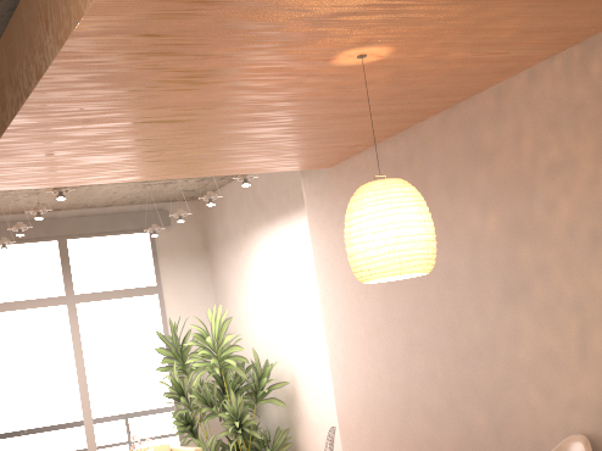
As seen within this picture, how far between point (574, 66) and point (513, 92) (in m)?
0.49

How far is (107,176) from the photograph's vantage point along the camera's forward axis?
688cm

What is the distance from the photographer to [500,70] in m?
5.72

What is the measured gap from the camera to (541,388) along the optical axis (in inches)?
230

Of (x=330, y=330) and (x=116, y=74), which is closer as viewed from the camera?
(x=116, y=74)

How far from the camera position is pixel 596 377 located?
5452 mm

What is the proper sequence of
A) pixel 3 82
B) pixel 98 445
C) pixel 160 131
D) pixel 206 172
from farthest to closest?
pixel 98 445 > pixel 206 172 > pixel 160 131 > pixel 3 82

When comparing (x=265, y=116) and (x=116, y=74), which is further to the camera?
(x=265, y=116)

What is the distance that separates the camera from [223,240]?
11641 mm

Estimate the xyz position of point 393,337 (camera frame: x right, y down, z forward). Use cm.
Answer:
(62, 75, 722)

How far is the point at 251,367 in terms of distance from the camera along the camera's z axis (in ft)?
36.5

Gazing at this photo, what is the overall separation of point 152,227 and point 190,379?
1.65 meters

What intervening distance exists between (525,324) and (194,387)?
560cm

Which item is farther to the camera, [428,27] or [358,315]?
[358,315]

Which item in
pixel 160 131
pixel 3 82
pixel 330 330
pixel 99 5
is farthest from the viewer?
pixel 330 330

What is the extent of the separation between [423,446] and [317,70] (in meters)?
2.93

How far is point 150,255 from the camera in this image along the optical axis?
11.8 meters

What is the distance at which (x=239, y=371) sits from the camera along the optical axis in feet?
33.3

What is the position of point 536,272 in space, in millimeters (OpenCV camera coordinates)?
(1268, 256, 5823)

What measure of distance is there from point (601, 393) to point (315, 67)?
2170 millimetres

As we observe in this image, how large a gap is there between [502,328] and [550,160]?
40.9 inches

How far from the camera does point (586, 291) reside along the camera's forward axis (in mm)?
5478

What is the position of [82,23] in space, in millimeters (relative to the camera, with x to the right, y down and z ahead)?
(-800, -733, 4004)
